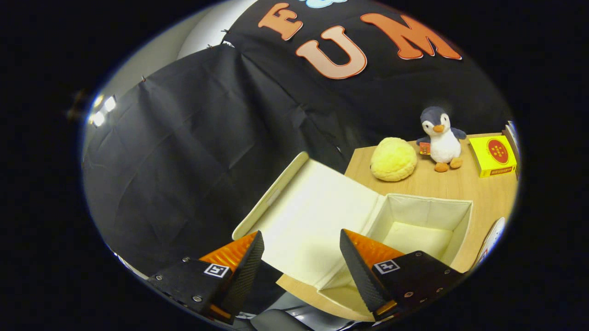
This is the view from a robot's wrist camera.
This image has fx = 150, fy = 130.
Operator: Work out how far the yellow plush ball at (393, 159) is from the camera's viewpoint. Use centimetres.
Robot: 39.5
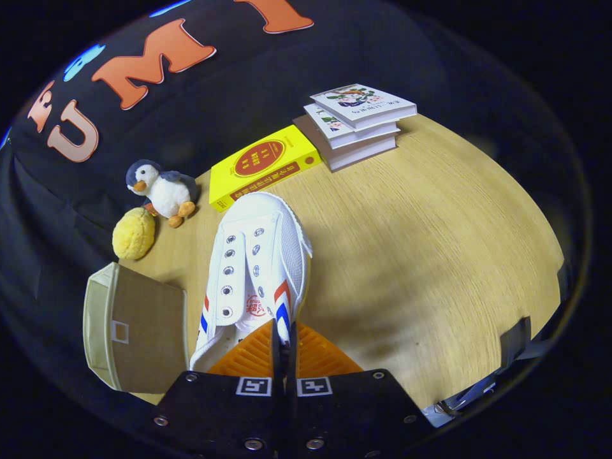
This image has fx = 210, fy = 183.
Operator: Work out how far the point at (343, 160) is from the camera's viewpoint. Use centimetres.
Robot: 38.8
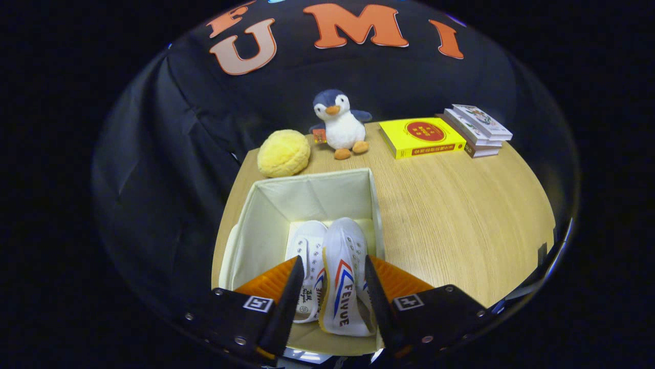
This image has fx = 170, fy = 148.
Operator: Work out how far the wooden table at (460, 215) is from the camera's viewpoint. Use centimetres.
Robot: 29.6
